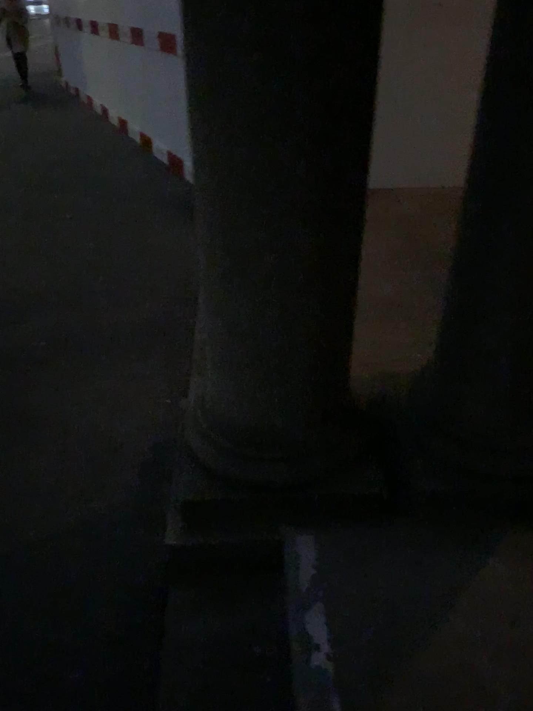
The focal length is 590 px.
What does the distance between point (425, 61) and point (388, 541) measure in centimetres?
316

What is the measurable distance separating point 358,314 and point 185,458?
4.00 ft

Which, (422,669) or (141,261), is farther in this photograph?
(141,261)

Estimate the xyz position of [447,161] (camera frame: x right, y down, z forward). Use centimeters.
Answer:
(123, -126, 398)

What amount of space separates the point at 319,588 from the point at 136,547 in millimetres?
617

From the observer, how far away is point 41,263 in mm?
3707

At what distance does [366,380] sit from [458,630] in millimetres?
881

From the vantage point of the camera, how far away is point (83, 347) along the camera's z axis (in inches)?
112

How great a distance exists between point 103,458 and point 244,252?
1169 millimetres

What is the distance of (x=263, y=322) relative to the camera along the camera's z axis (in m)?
1.41

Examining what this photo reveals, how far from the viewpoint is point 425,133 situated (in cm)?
389

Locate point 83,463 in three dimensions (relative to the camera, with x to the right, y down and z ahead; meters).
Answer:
(-0.66, 0.42, 2.13)

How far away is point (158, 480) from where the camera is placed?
80.2 inches

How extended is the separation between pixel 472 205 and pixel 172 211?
3.47m

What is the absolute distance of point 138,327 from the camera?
2977 millimetres

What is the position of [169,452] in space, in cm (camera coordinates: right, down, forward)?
(-35, 38, 215)

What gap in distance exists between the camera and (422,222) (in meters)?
3.52

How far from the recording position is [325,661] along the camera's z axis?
1322 mm

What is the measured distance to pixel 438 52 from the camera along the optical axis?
3654mm
